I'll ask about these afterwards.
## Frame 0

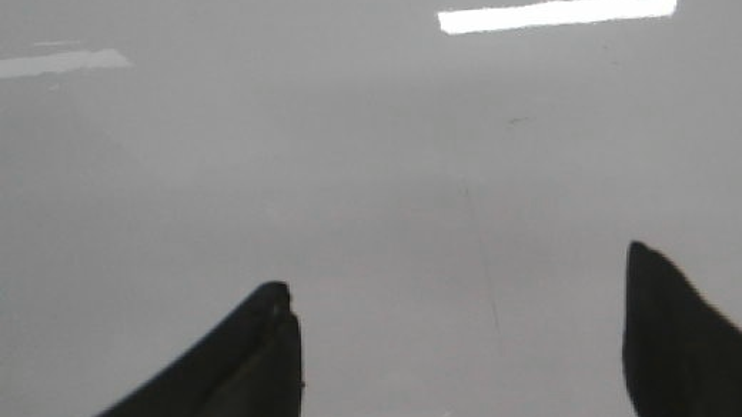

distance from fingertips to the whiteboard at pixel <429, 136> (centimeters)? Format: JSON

{"answer_cm": 23.8}

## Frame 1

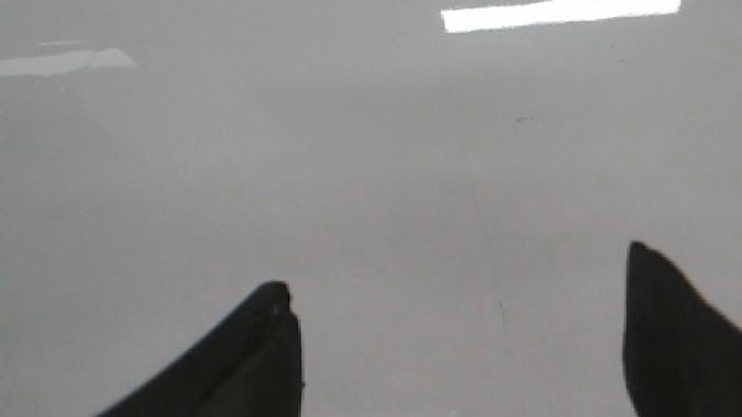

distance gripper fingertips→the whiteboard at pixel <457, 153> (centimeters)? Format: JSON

{"answer_cm": 23.6}

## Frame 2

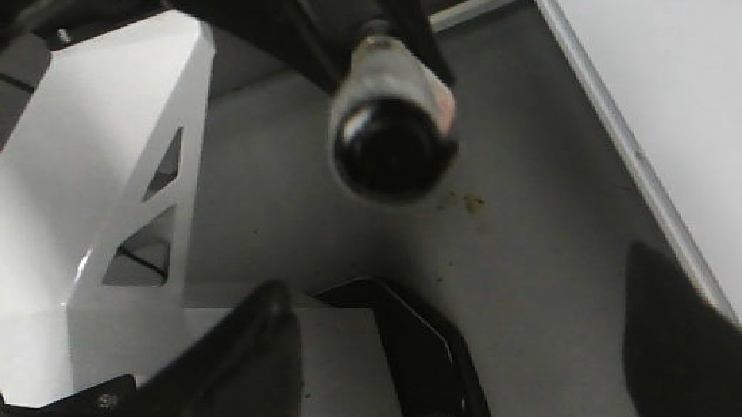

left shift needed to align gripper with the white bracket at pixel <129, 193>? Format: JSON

{"answer": true}

